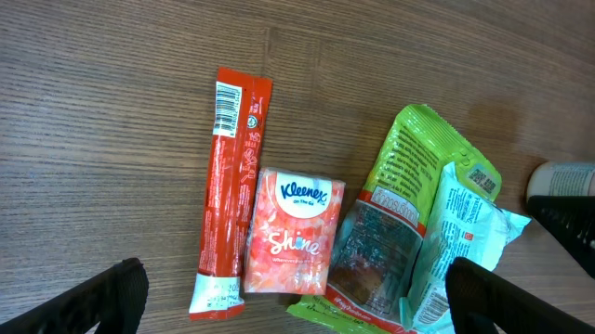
To place the red stick pack at (243, 100) at the green snack bag at (381, 233), would a person move it down or up in the picture?
down
To place the red stick pack at (243, 100) at the green snack bag at (381, 233), which direction across the image would it travel, left or right?
right
Would the fingertips end up short of the green snack bag at (381, 233) if the gripper moved forward exactly 5 centimetres? Reply YES or NO.
YES
